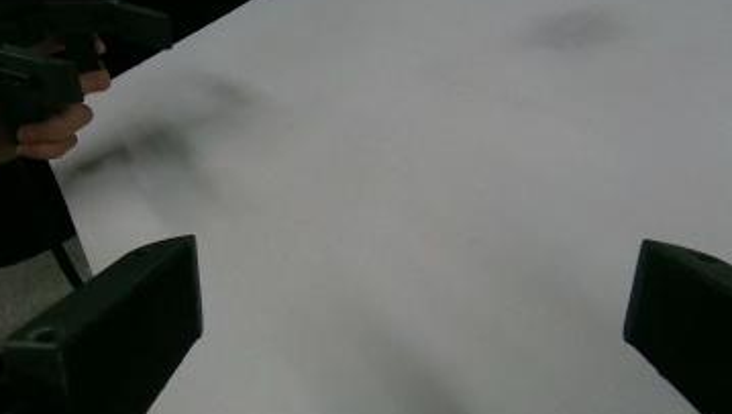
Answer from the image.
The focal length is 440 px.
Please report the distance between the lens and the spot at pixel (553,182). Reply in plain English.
The spot at pixel (553,182) sits 0.220 m from the camera.
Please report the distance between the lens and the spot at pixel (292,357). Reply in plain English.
The depth at the spot at pixel (292,357) is 0.199 m.
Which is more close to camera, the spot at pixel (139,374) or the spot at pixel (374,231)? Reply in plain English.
Depth-wise, of the spot at pixel (139,374) and the spot at pixel (374,231), the nearer is the spot at pixel (139,374).
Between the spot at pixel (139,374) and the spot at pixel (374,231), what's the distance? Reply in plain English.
The distance of the spot at pixel (139,374) from the spot at pixel (374,231) is about 0.170 m.
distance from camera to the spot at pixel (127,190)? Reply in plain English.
The spot at pixel (127,190) sits 0.341 m from the camera.
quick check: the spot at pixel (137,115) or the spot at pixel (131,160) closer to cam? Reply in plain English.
The spot at pixel (137,115) and the spot at pixel (131,160) differ in depth, and the closer of them is the spot at pixel (131,160).
